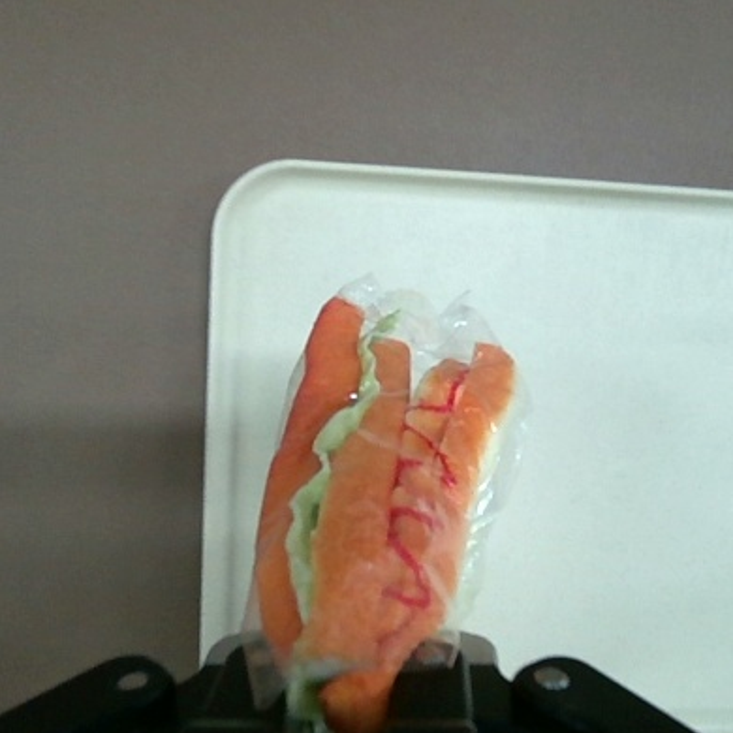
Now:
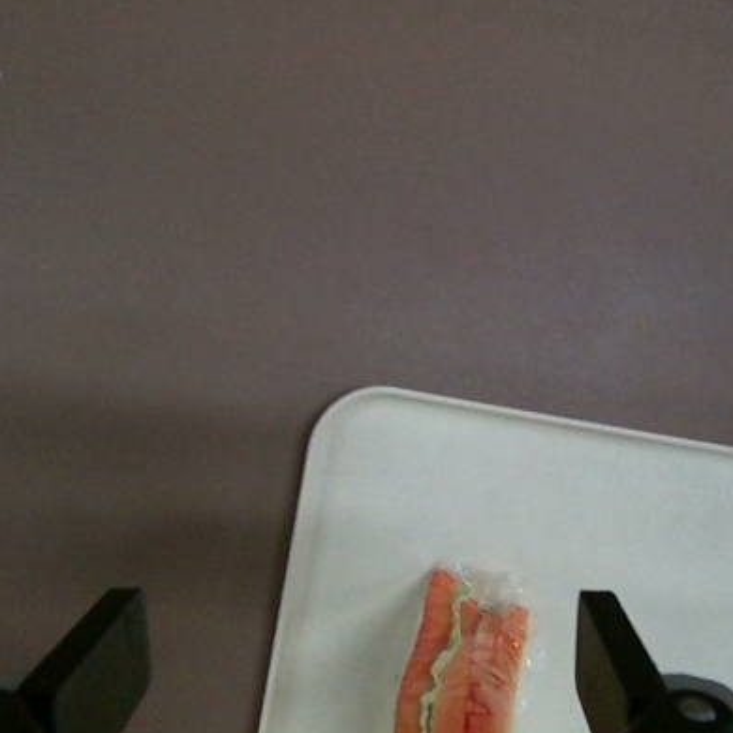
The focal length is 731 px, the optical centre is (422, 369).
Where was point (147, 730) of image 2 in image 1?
[92, 565]
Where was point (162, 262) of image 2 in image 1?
[26, 58]
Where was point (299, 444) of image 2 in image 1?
[207, 241]
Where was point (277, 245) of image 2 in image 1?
[149, 24]
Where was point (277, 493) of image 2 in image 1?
[191, 298]
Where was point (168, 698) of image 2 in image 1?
[109, 529]
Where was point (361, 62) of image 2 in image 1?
out of view
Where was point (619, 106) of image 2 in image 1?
out of view
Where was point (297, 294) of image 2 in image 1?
[180, 76]
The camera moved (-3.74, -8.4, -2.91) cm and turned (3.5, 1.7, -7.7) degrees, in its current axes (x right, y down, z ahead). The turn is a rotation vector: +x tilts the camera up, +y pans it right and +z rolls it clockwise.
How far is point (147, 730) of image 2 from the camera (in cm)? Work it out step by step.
In image 1: (92, 565)
Lens distortion: small
Corrected for the turn = (92, 565) rotated by (-3.5, -1.7, 7.7) degrees = (33, 568)
Shift in y = 568 - 730 = -162 px
Pixels from centre = 568 - 369 = 199 px
Depth = (focal length · move down - pixels from centre · move ahead) / shift = (731 · (-8.4) - 199 · (-2.91)) / (-162) = (-6140.4 - (-579.09)) / (-162) = -5561.31 / (-162) = 34.3 cm
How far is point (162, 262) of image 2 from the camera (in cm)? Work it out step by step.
In image 1: (26, 58)
Lens distortion: small
Corrected for the turn = (26, 58) rotated by (-3.5, -1.7, 7.7) degrees = (50, 54)
Shift in y = 54 - 262 = -208 px
Pixels from centre = 54 - 369 = -315 px
Depth = (focal length · move down - pixels from centre · move ahead) / shift = (731 · (-8.4) - (-315) · (-2.91)) / (-208) = (-6140.4 - 916.65) / (-208) = -7057.05 / (-208) = 33.9 cm
